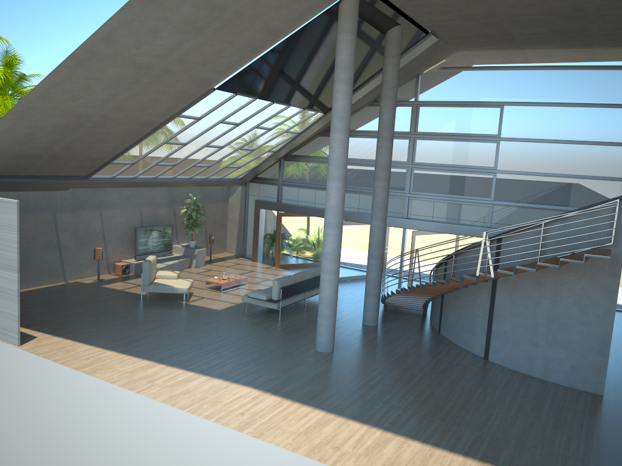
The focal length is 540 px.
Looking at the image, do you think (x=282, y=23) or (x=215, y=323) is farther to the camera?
(x=215, y=323)

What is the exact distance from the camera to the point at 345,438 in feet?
24.7

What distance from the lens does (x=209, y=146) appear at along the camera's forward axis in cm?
1498

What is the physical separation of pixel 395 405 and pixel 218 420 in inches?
112

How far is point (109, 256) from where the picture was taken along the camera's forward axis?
1637 centimetres

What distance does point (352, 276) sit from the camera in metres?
17.8

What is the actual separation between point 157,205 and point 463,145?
988cm

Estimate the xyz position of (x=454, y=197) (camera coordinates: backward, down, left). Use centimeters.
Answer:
(-1565, -103, -417)

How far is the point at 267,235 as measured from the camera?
20.8 m

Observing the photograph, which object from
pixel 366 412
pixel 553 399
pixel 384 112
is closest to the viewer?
pixel 366 412

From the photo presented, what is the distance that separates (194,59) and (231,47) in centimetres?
73

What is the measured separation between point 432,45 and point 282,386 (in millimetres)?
9646

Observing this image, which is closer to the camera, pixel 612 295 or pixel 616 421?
pixel 616 421

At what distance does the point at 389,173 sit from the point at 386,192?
1.41ft

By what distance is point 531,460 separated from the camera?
7.28 meters

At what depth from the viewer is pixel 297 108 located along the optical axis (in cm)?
1470

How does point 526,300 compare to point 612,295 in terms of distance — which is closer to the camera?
point 612,295

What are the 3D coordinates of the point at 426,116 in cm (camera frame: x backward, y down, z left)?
(-1584, -344, -340)

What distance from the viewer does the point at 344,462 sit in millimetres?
6950

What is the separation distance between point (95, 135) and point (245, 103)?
3519 millimetres

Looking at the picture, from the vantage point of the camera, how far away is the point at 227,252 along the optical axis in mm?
21264

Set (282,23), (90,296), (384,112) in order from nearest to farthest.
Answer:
(282,23) → (384,112) → (90,296)

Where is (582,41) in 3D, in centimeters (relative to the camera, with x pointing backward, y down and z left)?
(-1312, -467, -661)
